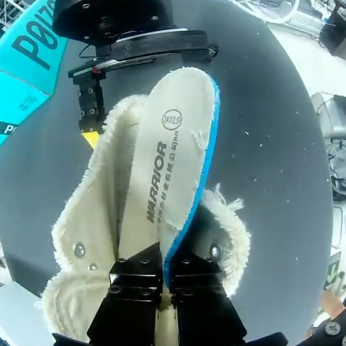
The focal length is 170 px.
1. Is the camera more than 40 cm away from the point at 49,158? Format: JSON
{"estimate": false}
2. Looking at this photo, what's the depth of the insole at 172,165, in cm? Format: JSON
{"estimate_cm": 9.0}
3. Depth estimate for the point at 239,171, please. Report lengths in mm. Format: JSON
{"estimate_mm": 156}
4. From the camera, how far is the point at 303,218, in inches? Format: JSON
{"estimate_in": 5.4}
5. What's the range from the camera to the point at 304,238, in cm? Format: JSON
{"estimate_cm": 13.5}
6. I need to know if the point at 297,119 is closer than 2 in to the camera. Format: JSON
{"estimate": false}
